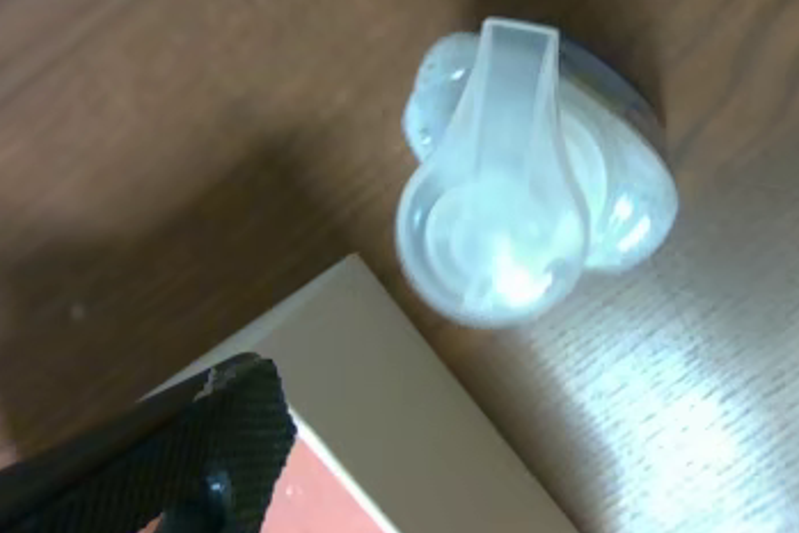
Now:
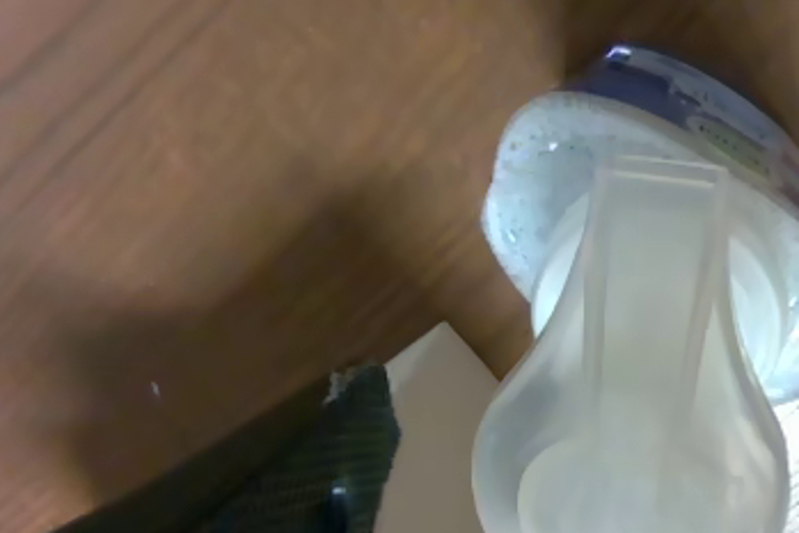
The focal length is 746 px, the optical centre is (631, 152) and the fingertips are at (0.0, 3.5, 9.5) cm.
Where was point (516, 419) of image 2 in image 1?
[425, 187]
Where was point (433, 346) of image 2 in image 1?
[342, 273]
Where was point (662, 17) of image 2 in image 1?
[554, 4]
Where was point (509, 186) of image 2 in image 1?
[425, 95]
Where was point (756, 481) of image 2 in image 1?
[576, 228]
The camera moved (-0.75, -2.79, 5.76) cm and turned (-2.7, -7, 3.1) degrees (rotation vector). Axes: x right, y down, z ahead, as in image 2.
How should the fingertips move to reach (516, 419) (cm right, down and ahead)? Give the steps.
Match in image 1: (425, 187)
Lens distortion: small
With the camera's turn undone = (425, 187) rotated by (2.7, 7, -3.1) degrees = (522, 160)
Parallax in y = 160 - 419 = -259 px
Pixels from centre = 160 - 152 = 8 px
Depth = (focal length · move down - pixels from centre · move ahead) / parallax = (746 · (-2.79) - 8 · 5.76) / (-259) = (-2081.34 - 46.08) / (-259) = -2127.42 / (-259) = 8.2 cm
Right of the camera = (x - centre x) · depth / focal length = (516 - 631) · 8.2 / 746 = -1.3 cm
Down from the camera = (y - centre y) · depth / focal length = (419 - 152) · 8.2 / 746 = 2.9 cm
From the fingertips = (right, down, depth) - fingertips = (-1.3, 2.9, 8.2) - (0.0, 3.5, 9.5) = (-1.3, -0.6, -1.3) cm
Between the fingers? yes
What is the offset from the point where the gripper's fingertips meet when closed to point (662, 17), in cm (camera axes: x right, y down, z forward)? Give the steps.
Match in image 1: (554, 4)
Lens distortion: small
With the camera's turn undone = (554, 4) rotated by (2.7, 7, -3.1) degrees = (636, -30)
Parallax in y = -30 - 17 = -47 px
Pixels from centre = -30 - 152 = -182 px
Depth = (focal length · move down - pixels from centre · move ahead) / parallax = (746 · (-2.79) - (-182) · 5.76) / (-47) = (-2081.34 - (-1048.32)) / (-47) = -1033.02 / (-47) = 22.0 cm
Right of the camera = (x - centre x) · depth / focal length = (662 - 631) · 22.0 / 746 = 0.9 cm
Down from the camera = (y - centre y) · depth / focal length = (17 - 152) · 22.0 / 746 = -4.0 cm
From the fingertips = (right, down, depth) - fingertips = (0.9, -4.0, 22.0) - (0.0, 3.5, 9.5) = (0.9, -7.5, 12.5) cm
Between the fingers? no
